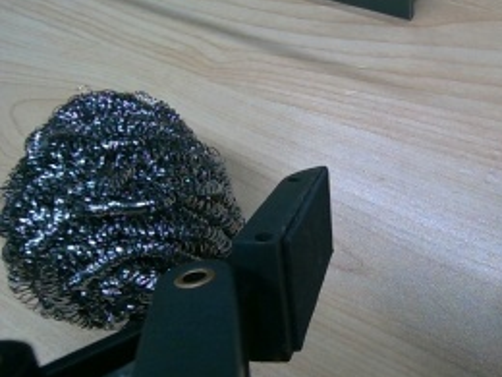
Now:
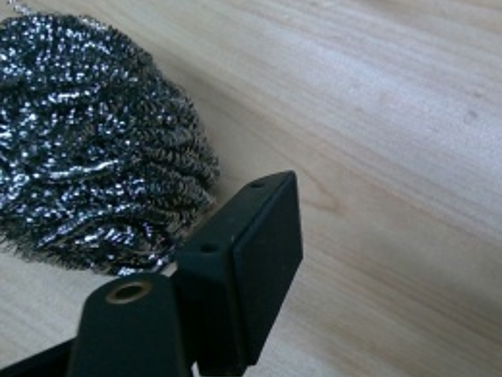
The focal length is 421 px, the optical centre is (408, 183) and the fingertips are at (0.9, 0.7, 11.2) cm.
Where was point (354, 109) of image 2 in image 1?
[375, 176]
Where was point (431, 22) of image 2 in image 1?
[445, 100]
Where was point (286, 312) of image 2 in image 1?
out of view
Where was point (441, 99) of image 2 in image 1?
[458, 163]
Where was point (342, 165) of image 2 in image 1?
[364, 227]
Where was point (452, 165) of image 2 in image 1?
[471, 219]
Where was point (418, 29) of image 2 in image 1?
[433, 107]
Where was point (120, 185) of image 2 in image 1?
[152, 226]
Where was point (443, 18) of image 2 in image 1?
[455, 97]
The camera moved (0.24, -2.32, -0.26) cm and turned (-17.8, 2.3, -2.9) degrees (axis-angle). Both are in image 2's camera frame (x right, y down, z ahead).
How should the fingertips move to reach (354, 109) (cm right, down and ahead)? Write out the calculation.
In image 1: (375, 176)
Lens distortion: small
Without the rotation = (375, 176) rotated by (17.8, -2.3, 2.9) degrees = (359, 38)
Shift in y = 38 - 109 = -71 px
Pixels from centre = 38 - 183 = -145 px
Depth = (focal length * move down - pixels from centre * move ahead) / shift = (421 * (-2.32) - (-145) * (-0.26)) / (-71) = (-976.72 - 37.7) / (-71) = -1014.42 / (-71) = 14.3 cm
Right of the camera = (x - centre x) * depth / focal length = (354 - 408) * 14.3 / 421 = -1.8 cm
Down from the camera = (y - centre y) * depth / focal length = (109 - 183) * 14.3 / 421 = -2.5 cm
Offset = (right, down, depth) - fingertips = (-1.8, -2.5, 14.3) - (0.9, 0.7, 11.2) = (-2.7, -3.2, 3.1) cm
Would closing now pinch that exact spot? no
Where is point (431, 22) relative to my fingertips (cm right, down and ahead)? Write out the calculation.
In image 1: (445, 100)
Lens distortion: small
Without the rotation = (445, 100) rotated by (17.8, -2.3, 2.9) degrees = (440, -47)
Shift in y = -47 - 22 = -69 px
Pixels from centre = -47 - 183 = -230 px
Depth = (focal length * move down - pixels from centre * move ahead) / shift = (421 * (-2.32) - (-230) * (-0.26)) / (-69) = (-976.72 - 59.8) / (-69) = -1036.52 / (-69) = 15.0 cm
Right of the camera = (x - centre x) * depth / focal length = (431 - 408) * 15.0 / 421 = 0.8 cm
Down from the camera = (y - centre y) * depth / focal length = (22 - 183) * 15.0 / 421 = -5.7 cm
Offset = (right, down, depth) - fingertips = (0.8, -5.7, 15.0) - (0.9, 0.7, 11.2) = (-0.1, -6.4, 3.8) cm
Would closing now pinch that exact spot? no
